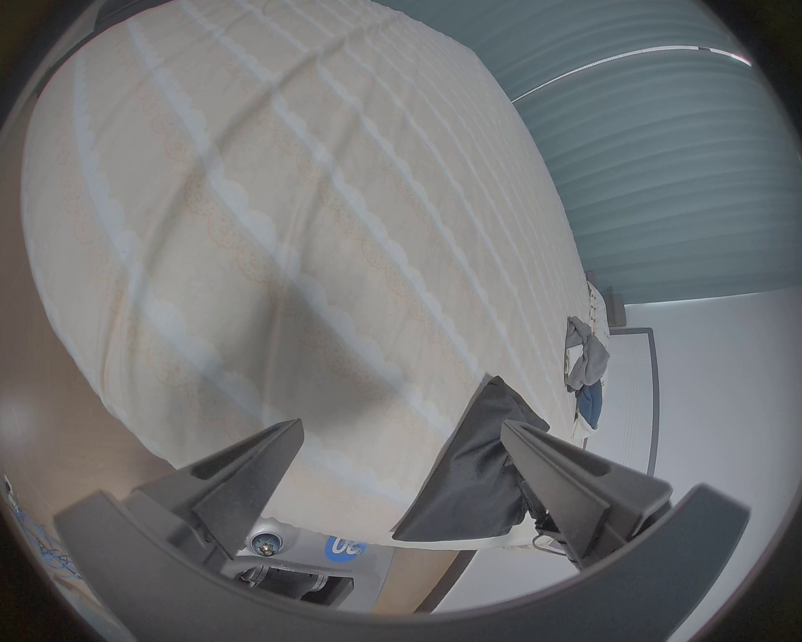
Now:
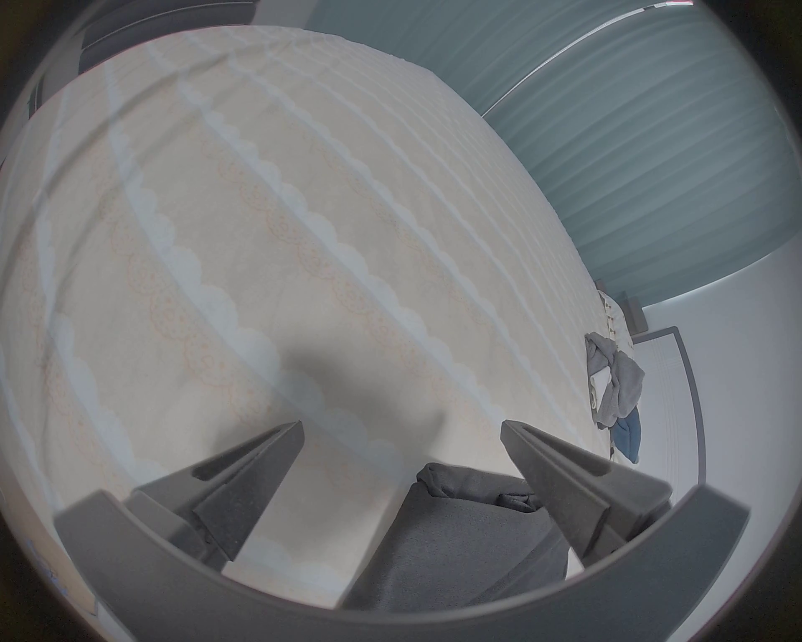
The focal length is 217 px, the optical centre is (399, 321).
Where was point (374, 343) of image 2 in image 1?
[471, 305]
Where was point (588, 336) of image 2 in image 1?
[570, 319]
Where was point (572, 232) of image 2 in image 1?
[574, 224]
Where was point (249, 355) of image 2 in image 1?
[431, 307]
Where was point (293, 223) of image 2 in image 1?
[439, 234]
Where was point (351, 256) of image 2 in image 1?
[462, 256]
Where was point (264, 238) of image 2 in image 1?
[429, 242]
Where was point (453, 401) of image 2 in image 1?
[496, 341]
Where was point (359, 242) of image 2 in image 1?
[464, 248]
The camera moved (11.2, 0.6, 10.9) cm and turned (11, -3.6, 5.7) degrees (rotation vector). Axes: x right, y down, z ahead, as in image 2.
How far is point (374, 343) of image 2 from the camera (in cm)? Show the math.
Same point in image 1: (471, 305)
Lens distortion: small
With the camera's turn undone = (471, 305) rotated by (-11, 3.6, -5.7) degrees = (487, 339)
Parallax in x = 487 − 374 = 113 px
Pixels from centre = 487 − 399 = 88 px
Depth = (focal length × move right − pixels from centre × move ahead) / parallax = (217 × 11.2 − 88 × 10.9) / 113 = (2430.4 − 959.2) / 113 = 1471.2 / 113 = 13.0 cm
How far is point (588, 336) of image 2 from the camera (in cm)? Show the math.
Same point in image 1: (570, 319)
Lens distortion: too large to triangulate
Depth ≈ 44.4 cm
